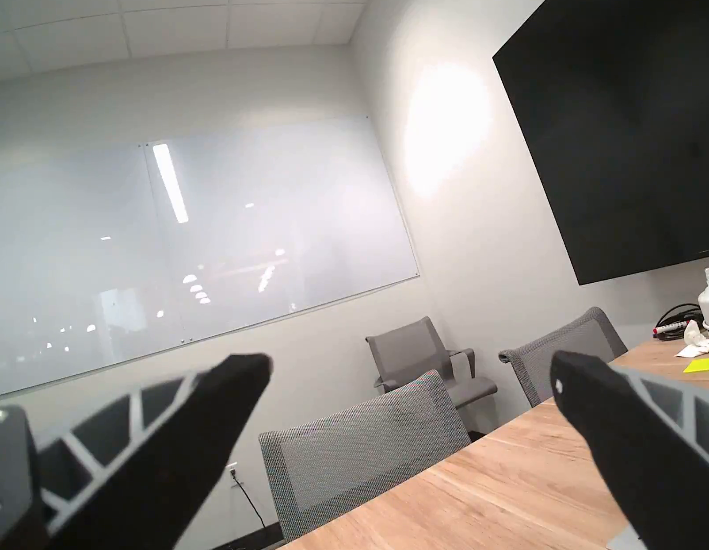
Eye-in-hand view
For my depth test, please say which of point column 556, row 516 and point column 12, row 218 is the farther object. Point column 12, row 218.
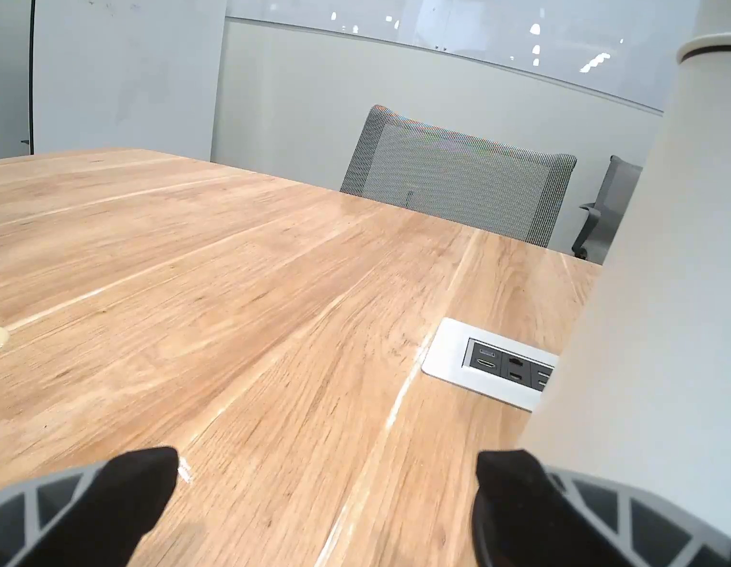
For my depth test, please say which of point column 417, row 138 and point column 229, row 353 is the farther object. Point column 417, row 138.
